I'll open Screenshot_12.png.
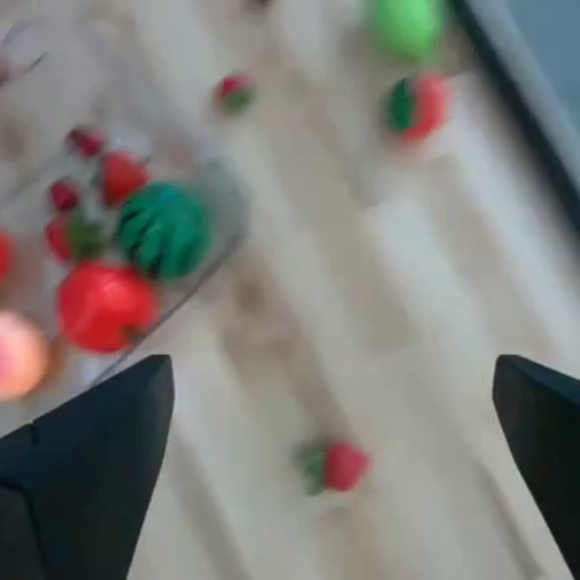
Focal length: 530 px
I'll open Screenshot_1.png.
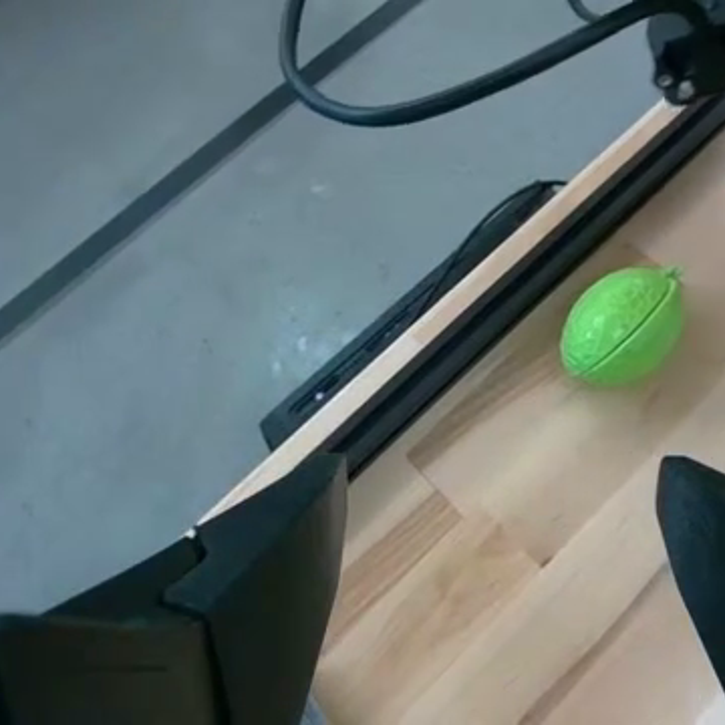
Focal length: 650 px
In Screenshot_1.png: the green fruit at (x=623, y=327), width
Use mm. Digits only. 57
